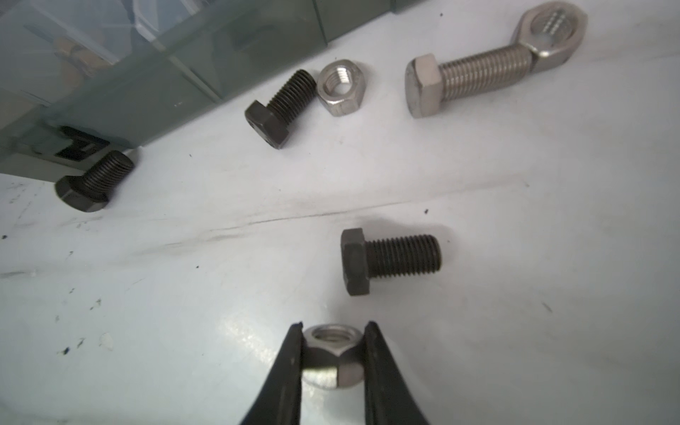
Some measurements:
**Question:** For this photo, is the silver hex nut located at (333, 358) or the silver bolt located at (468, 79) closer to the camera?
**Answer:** The silver hex nut

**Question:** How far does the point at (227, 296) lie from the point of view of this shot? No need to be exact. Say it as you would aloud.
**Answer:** Thirteen centimetres

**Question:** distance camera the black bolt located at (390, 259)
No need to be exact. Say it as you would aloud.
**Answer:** Ten centimetres

